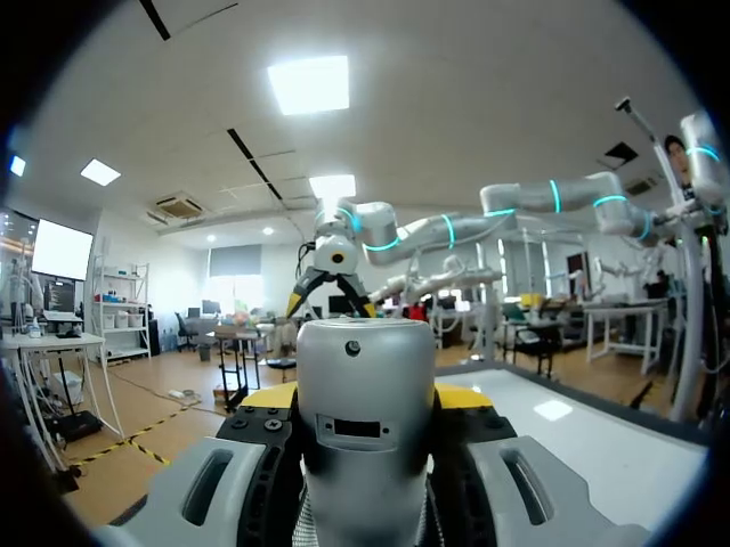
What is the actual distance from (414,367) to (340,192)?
355.2 cm

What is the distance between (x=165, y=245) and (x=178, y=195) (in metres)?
2.070

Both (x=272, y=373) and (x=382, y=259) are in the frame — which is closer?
(x=382, y=259)

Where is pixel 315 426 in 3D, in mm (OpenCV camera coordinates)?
(-19, 50, 71)

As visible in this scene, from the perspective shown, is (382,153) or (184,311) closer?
(382,153)

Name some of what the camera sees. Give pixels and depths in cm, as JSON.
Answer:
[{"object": "inspection probe", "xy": [365, 439], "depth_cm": 7.0}]

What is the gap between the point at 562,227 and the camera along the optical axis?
387.8 centimetres

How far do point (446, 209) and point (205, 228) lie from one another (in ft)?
14.920

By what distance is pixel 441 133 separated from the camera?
2.096 metres

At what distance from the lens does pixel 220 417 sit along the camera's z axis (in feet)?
5.184

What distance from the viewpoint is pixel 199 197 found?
285.5cm

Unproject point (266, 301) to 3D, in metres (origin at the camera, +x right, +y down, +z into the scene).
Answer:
(-2.231, 0.421, 4.834)

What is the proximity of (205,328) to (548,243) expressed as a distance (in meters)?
7.870

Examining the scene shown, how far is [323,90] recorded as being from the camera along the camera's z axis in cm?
141.9

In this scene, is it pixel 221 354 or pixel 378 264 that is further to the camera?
pixel 221 354

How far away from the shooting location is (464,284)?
6.338 feet

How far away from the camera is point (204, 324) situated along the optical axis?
4378 millimetres

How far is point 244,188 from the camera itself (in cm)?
293.0
